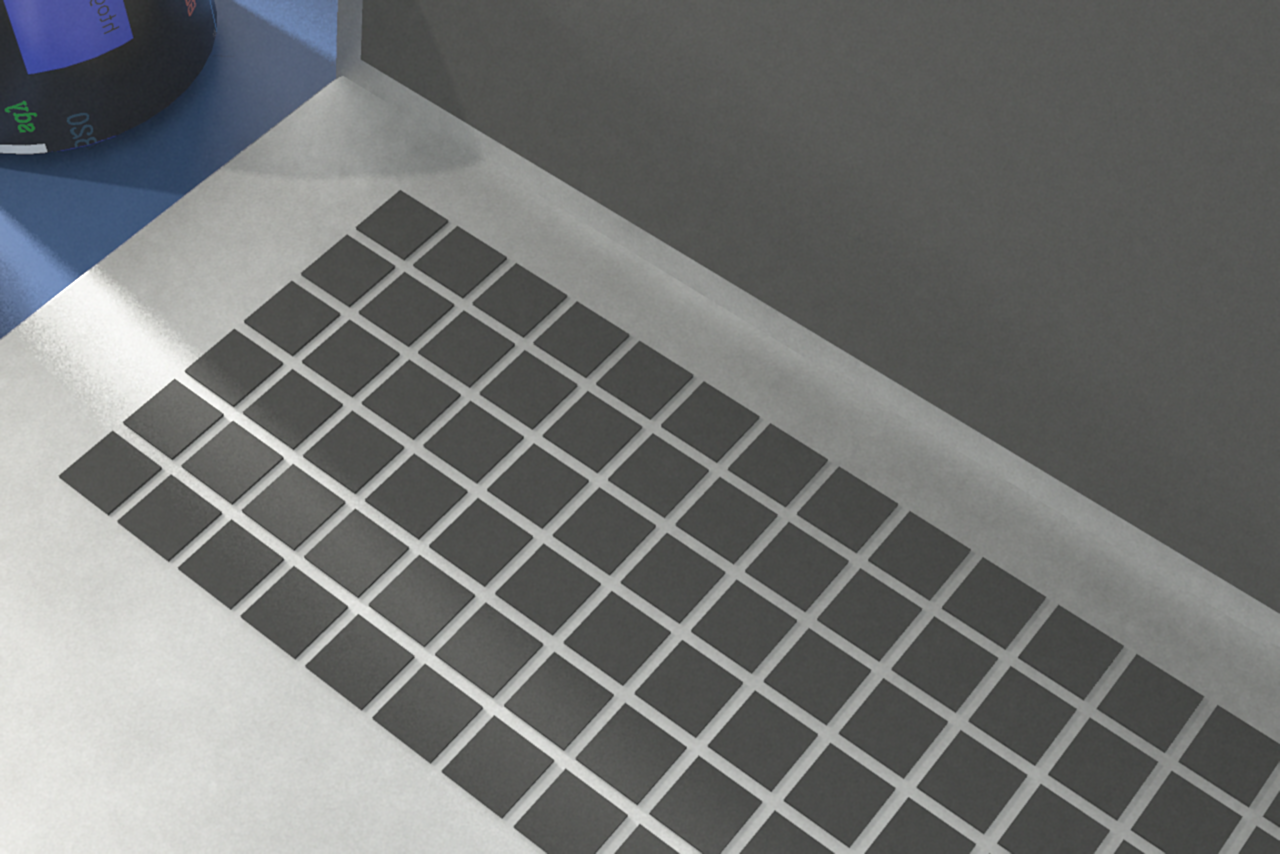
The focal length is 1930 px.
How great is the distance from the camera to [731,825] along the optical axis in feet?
1.248

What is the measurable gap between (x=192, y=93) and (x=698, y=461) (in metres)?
0.185

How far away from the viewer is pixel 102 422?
0.438 meters

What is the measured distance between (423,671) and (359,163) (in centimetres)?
14.7

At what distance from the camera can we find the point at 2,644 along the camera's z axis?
1.325ft

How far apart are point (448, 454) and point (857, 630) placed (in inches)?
3.91

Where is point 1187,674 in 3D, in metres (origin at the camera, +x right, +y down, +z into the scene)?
(0.114, 0.052, 0.402)

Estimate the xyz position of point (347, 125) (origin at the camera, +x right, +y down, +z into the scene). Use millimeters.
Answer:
(-75, -77, 494)

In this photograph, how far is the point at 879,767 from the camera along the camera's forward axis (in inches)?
15.32

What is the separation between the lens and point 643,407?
44.1 cm

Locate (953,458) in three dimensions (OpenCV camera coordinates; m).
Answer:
(0.070, 0.007, 0.434)

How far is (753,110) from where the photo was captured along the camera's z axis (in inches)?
16.55

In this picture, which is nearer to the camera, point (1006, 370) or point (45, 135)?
point (1006, 370)

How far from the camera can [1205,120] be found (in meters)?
0.353

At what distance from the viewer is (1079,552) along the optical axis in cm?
42.0

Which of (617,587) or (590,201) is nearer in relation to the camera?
(617,587)

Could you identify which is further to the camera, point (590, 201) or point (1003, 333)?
point (590, 201)

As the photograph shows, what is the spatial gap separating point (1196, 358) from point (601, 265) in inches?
5.86

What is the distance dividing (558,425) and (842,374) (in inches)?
2.63

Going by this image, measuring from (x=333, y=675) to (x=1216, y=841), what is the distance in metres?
0.180

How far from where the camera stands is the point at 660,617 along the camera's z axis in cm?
40.9
